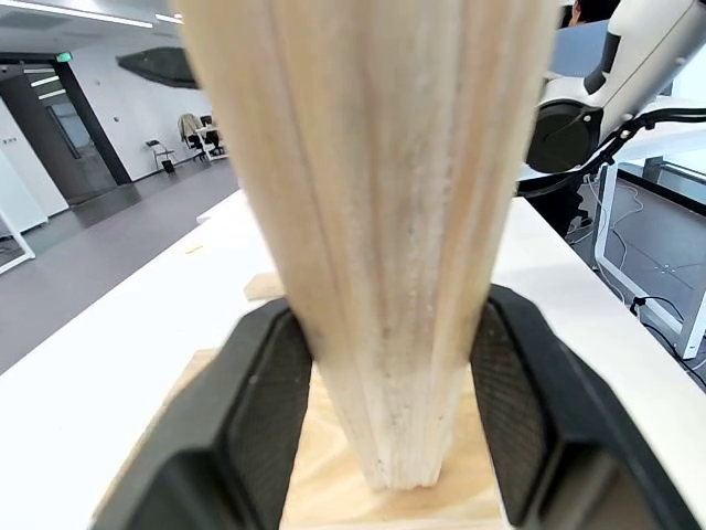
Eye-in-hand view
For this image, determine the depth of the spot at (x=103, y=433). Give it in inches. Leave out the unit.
10.3
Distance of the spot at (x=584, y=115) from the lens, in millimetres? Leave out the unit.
273
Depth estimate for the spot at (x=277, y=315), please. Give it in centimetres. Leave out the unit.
7.3
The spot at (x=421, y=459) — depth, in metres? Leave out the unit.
0.128
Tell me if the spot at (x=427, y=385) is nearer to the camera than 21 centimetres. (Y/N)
Y.
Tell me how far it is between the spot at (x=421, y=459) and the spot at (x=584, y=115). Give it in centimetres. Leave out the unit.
29.4
